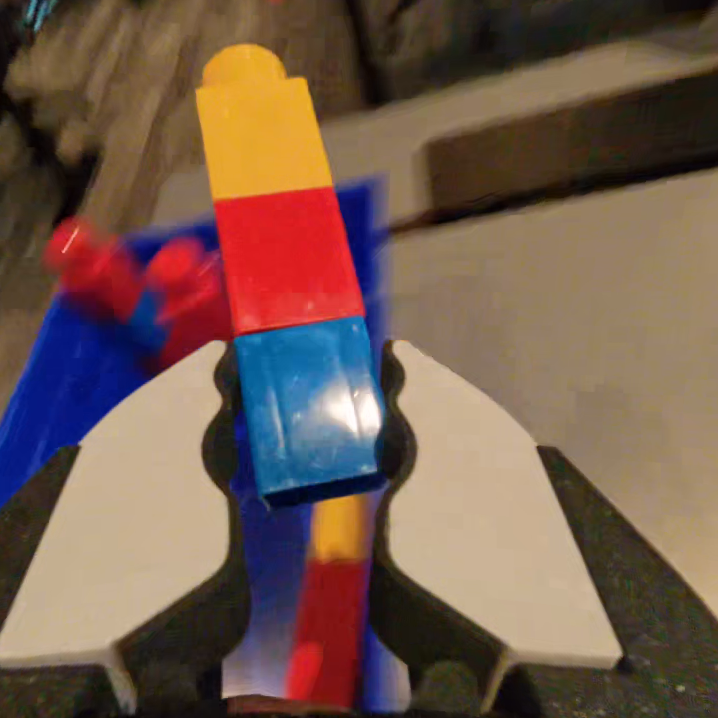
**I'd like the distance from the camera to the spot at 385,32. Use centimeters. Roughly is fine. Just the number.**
233

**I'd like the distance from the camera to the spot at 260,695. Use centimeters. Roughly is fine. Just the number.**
26

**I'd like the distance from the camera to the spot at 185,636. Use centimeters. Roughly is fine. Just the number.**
6

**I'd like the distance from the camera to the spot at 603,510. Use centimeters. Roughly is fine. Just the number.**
9

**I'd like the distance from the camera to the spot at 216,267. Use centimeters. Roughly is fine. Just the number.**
30

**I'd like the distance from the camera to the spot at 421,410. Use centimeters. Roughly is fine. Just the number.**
10

